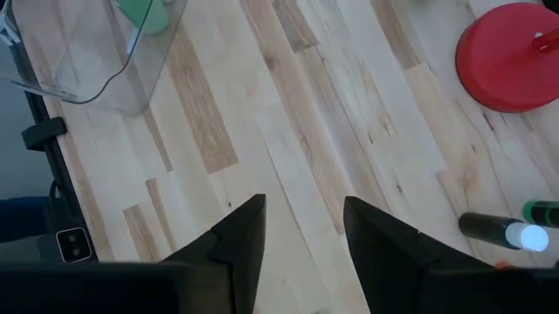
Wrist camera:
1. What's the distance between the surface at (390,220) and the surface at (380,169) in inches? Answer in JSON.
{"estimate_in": 13.0}
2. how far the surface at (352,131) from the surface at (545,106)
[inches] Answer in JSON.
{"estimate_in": 10.7}
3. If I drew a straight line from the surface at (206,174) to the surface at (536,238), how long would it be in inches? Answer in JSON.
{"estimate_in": 15.1}
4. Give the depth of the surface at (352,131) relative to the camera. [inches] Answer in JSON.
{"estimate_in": 15.7}
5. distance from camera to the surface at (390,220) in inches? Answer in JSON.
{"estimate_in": 3.2}
